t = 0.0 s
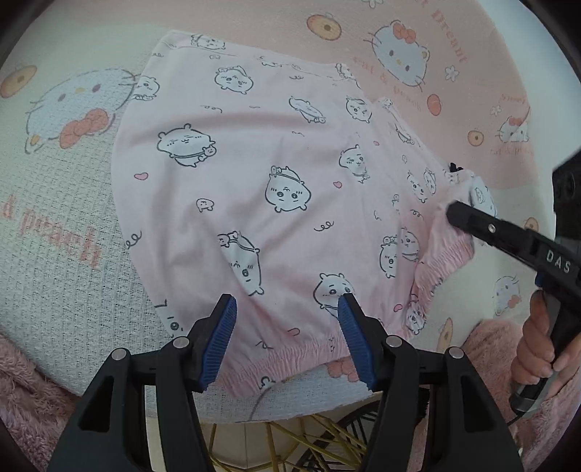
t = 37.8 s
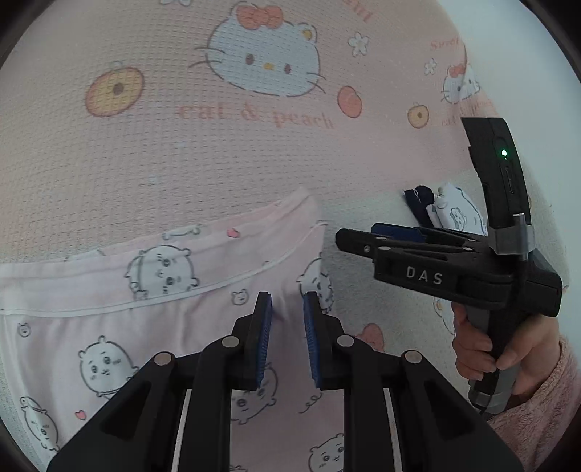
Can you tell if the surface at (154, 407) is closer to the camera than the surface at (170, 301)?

Yes.

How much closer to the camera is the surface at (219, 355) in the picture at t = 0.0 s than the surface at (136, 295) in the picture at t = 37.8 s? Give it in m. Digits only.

0.029

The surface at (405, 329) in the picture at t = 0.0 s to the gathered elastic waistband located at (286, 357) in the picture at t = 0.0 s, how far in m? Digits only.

0.131

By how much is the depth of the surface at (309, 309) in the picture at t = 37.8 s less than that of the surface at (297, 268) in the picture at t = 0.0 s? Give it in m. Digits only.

0.042

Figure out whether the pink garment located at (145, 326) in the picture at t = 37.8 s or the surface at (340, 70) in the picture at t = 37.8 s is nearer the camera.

pink garment located at (145, 326) in the picture at t = 37.8 s

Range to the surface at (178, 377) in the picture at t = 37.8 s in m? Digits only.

0.066

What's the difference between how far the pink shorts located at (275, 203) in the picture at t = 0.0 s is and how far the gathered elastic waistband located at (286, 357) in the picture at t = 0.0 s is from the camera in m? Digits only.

0.024

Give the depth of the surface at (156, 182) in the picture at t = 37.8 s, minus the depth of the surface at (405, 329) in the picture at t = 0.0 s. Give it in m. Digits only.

-0.031

